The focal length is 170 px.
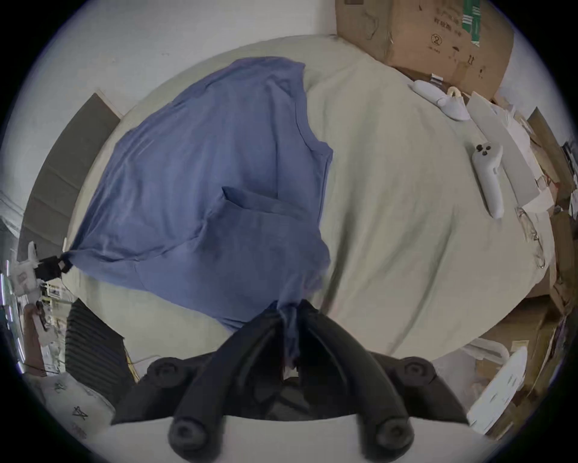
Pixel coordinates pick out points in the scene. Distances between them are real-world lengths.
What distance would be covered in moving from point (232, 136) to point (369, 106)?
0.208 meters

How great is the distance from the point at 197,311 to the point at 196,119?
28.5 cm

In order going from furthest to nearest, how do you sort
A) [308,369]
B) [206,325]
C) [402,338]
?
[206,325]
[402,338]
[308,369]

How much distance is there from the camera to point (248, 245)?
15.1cm

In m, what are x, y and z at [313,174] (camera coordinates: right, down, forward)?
(0.025, -0.058, 0.167)

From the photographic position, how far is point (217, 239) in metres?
0.156

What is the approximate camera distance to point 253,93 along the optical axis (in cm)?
21.8

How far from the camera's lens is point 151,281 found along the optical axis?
157mm

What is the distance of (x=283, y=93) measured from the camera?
20.7 centimetres

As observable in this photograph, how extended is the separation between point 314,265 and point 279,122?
18.2 cm

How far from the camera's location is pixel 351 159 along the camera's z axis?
170 mm

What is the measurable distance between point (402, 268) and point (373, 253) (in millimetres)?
32

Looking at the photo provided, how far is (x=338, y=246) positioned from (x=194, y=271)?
139 mm

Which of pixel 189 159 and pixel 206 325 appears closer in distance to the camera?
pixel 206 325

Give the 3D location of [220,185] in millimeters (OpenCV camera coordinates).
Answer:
(-75, -50, 174)

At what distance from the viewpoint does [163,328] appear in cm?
14.6

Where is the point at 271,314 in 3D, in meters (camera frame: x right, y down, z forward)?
(-0.009, 0.044, 0.085)

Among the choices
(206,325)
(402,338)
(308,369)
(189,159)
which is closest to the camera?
(308,369)

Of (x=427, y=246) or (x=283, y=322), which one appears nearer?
(x=283, y=322)

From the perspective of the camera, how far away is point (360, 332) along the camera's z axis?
0.397 feet

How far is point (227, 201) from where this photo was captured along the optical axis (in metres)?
0.163

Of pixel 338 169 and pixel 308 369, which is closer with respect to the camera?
pixel 308 369

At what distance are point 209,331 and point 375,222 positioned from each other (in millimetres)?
192
